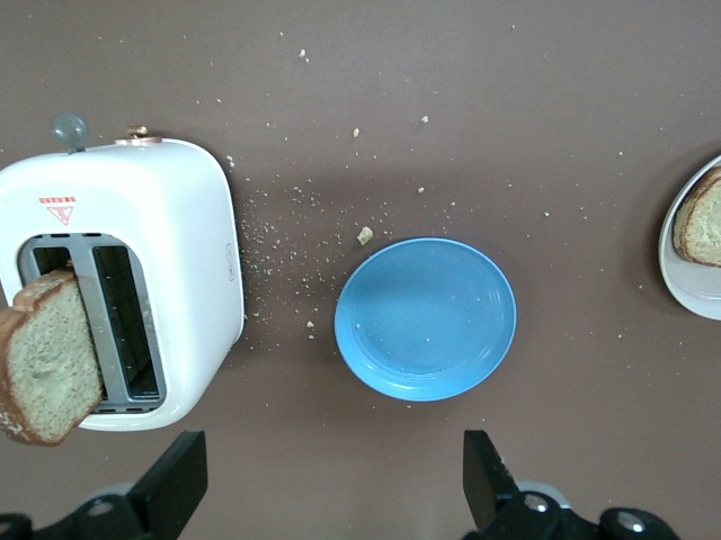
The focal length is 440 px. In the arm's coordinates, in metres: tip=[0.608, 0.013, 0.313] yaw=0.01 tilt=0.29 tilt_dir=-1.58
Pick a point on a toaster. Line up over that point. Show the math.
Toaster: at (131, 210)
Where the gripper would land: (354, 224)
Offset right in the image ~ -0.146 m
Offset up in the image ~ 0.054 m
Image right, in the arm's axes = (cos(yaw), sin(yaw)) = (cos(0.01), sin(0.01)) = (1.000, 0.010)
Image up, in the arm's axes = (-sin(yaw), cos(yaw)) = (-0.010, 1.000)
Move = offset right * image right + offset up * image up = -0.146 * (1.000, 0.010) + 0.054 * (-0.010, 1.000) = (-0.147, 0.053) m
Target = tip + move = (0.608, 0.013) + (-0.147, 0.053) = (0.461, 0.066) m
Distance to move = sqrt((-0.147)**2 + 0.053**2) = 0.156 m
Lined up to begin with (within 0.02 m)? 0.156 >= 0.02, so no
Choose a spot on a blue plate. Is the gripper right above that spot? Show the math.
Blue plate: at (426, 309)
Where the gripper would land: (354, 224)
Offset right in the image ~ 0.077 m
Offset up in the image ~ -0.098 m
Image right, in the arm's axes = (cos(yaw), sin(yaw)) = (cos(0.01), sin(0.01)) = (1.000, 0.010)
Image up, in the arm's axes = (-sin(yaw), cos(yaw)) = (-0.010, 1.000)
Move = offset right * image right + offset up * image up = 0.077 * (1.000, 0.010) + (-0.098) * (-0.010, 1.000) = (0.078, -0.097) m
Target = tip + move = (0.608, 0.013) + (0.078, -0.097) = (0.686, -0.084) m
Distance to move = sqrt(0.078**2 + (-0.097)**2) = 0.124 m
Lined up (within 0.02 m)? 0.124 >= 0.02, so no
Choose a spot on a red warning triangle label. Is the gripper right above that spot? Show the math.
Red warning triangle label: at (61, 213)
Where the gripper would land: (354, 224)
Offset right in the image ~ -0.191 m
Offset up in the image ~ 0.055 m
Image right, in the arm's axes = (cos(yaw), sin(yaw)) = (cos(0.01), sin(0.01)) = (1.000, 0.010)
Image up, in the arm's axes = (-sin(yaw), cos(yaw)) = (-0.010, 1.000)
Move = offset right * image right + offset up * image up = -0.191 * (1.000, 0.010) + 0.055 * (-0.010, 1.000) = (-0.192, 0.053) m
Target = tip + move = (0.608, 0.013) + (-0.192, 0.053) = (0.416, 0.066) m
Distance to move = sqrt((-0.192)**2 + 0.053**2) = 0.199 m
Lined up (within 0.02 m)? 0.199 >= 0.02, so no
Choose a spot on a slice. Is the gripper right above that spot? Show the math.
Slice: at (51, 387)
Where the gripper would land: (354, 224)
Offset right in the image ~ -0.205 m
Offset up in the image ~ -0.057 m
Image right, in the arm's axes = (cos(yaw), sin(yaw)) = (cos(0.01), sin(0.01)) = (1.000, 0.010)
Image up, in the arm's axes = (-sin(yaw), cos(yaw)) = (-0.010, 1.000)
Move = offset right * image right + offset up * image up = -0.205 * (1.000, 0.010) + (-0.057) * (-0.010, 1.000) = (-0.204, -0.059) m
Target = tip + move = (0.608, 0.013) + (-0.204, -0.059) = (0.404, -0.046) m
Distance to move = sqrt((-0.204)**2 + (-0.059)**2) = 0.212 m
Lined up (within 0.02 m)? 0.212 >= 0.02, so no
